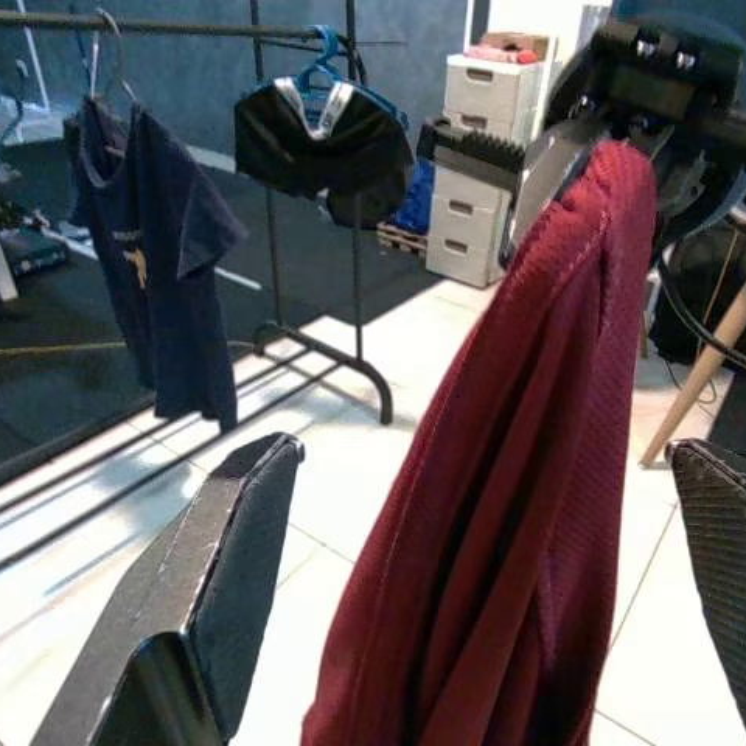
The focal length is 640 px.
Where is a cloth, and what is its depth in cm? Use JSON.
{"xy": [160, 224], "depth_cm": 90.7}
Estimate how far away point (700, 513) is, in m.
0.100
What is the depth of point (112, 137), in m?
0.911
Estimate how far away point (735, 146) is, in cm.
16.1
